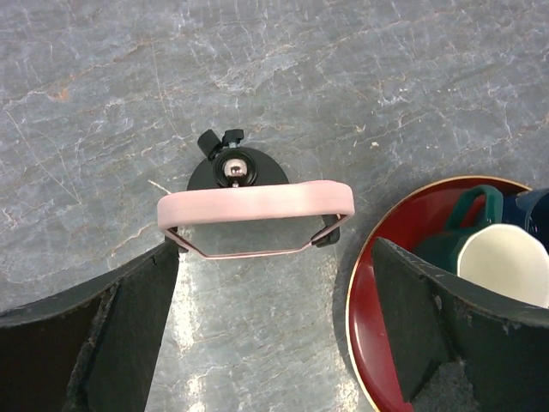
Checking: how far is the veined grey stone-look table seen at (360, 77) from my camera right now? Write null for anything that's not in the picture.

39.3 centimeters

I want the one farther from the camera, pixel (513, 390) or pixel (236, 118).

pixel (236, 118)

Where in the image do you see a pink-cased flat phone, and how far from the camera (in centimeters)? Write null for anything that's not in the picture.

(256, 202), 12.6 centimeters

